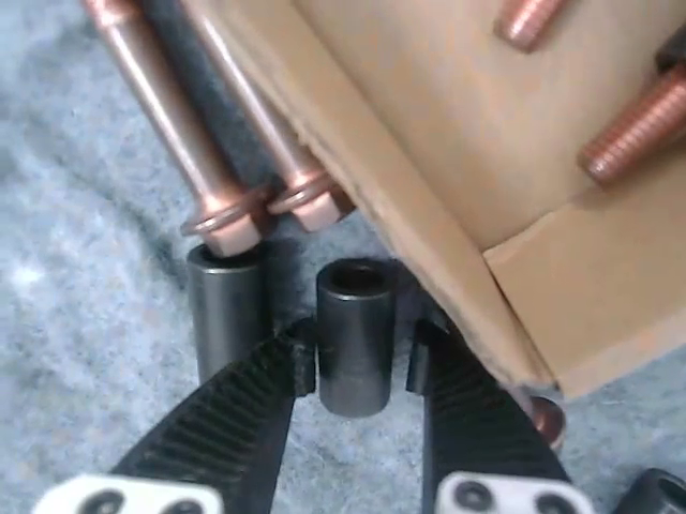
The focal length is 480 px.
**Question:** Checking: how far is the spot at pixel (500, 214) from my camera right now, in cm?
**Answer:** 11.3

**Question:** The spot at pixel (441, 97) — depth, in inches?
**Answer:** 4.1

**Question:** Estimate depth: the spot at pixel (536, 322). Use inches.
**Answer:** 3.5

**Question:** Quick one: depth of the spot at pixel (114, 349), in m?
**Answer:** 0.126

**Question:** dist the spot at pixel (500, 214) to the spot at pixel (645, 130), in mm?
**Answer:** 33

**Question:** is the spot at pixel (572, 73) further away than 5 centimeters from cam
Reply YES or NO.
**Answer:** YES

